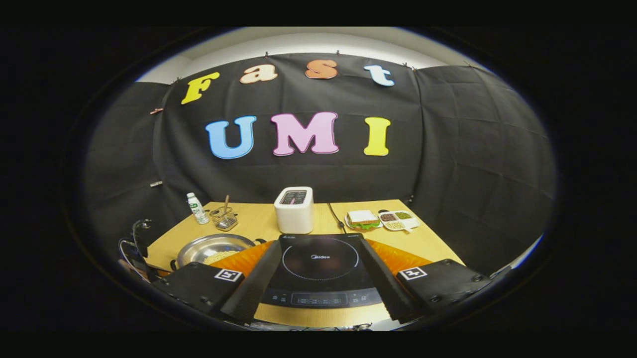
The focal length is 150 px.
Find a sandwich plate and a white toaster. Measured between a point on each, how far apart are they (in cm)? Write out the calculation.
Sandwich plate: at (379, 225), depth ≈ 53.1 cm
White toaster: at (295, 200), depth ≈ 50.3 cm
Gap across the image ≈ 33.1 cm
Depth gap = 53.1 - 50.3 = 2.8 cm
Total distance = sqrt(gap across the image^2 + depth gap^2) = sqrt(33.1^2 + 2.8^2) = 33.2 cm
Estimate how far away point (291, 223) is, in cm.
49.4
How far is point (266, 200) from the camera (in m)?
0.868
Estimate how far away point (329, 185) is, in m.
0.834
